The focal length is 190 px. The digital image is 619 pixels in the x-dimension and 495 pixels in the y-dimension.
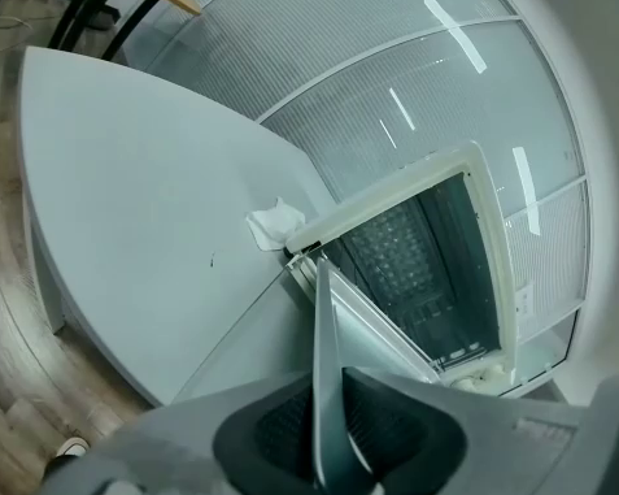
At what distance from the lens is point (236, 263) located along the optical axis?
0.19m

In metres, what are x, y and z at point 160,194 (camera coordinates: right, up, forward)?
(-0.125, 0.046, 0.144)

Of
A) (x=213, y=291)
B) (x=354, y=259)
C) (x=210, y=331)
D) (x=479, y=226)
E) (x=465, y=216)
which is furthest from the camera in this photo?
(x=354, y=259)

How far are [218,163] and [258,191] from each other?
0.07m

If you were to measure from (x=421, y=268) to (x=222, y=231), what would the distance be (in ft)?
1.49

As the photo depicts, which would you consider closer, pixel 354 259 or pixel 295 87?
pixel 354 259

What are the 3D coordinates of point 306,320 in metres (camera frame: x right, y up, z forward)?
(-0.004, -0.092, 0.236)

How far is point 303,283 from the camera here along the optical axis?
22.4cm

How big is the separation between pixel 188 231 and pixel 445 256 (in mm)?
455

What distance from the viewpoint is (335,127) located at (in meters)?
0.89

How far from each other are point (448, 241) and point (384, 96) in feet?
2.74

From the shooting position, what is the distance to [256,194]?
289mm

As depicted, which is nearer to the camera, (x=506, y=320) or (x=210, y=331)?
(x=210, y=331)

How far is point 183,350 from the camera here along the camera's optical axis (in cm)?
10.2

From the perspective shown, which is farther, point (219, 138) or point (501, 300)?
point (219, 138)

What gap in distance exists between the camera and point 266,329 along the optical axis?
172 mm

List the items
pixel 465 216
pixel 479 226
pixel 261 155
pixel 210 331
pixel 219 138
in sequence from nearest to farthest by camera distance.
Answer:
1. pixel 210 331
2. pixel 479 226
3. pixel 465 216
4. pixel 219 138
5. pixel 261 155

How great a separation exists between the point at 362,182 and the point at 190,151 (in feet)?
2.80

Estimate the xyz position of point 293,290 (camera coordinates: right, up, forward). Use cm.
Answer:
(-2.0, -5.5, 24.7)

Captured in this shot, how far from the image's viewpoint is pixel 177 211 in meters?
0.15

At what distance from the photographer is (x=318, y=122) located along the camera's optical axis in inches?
35.31

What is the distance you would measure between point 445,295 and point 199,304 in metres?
0.51

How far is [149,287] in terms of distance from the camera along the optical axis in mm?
105
